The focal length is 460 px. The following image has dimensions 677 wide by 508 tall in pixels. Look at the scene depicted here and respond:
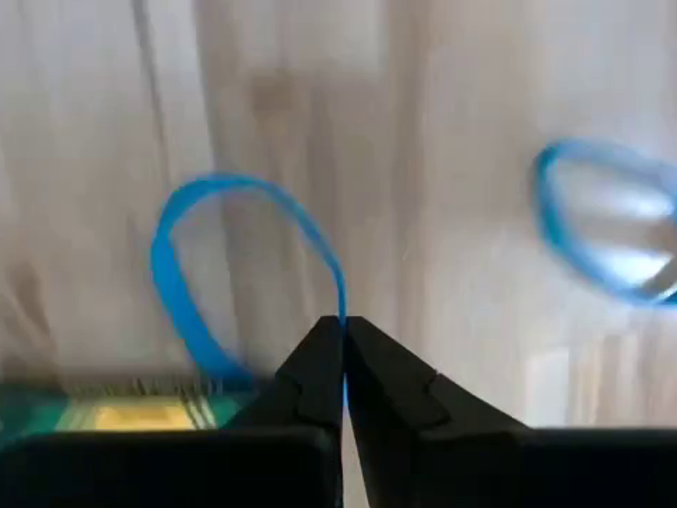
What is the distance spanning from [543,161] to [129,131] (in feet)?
0.38

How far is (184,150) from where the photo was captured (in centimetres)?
11.0

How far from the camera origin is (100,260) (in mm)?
109

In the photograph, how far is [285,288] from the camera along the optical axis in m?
0.12

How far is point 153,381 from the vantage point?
0.12 meters

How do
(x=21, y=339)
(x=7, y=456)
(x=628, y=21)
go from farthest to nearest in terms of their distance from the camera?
(x=628, y=21)
(x=21, y=339)
(x=7, y=456)

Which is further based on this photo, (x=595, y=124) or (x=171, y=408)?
(x=595, y=124)

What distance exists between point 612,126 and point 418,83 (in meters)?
0.07

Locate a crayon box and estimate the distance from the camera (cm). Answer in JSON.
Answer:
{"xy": [100, 414], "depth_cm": 10.9}

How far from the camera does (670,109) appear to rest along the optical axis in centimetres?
14.9

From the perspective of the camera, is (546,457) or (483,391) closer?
(546,457)

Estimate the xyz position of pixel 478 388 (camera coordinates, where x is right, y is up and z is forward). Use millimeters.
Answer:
(46, -44, 152)

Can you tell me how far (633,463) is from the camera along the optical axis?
0.04 metres

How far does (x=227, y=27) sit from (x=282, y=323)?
0.08 metres

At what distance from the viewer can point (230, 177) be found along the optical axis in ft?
0.38

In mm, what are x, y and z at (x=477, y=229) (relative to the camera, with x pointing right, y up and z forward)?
(41, 7, 139)

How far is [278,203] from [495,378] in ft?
0.30

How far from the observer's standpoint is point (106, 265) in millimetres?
110
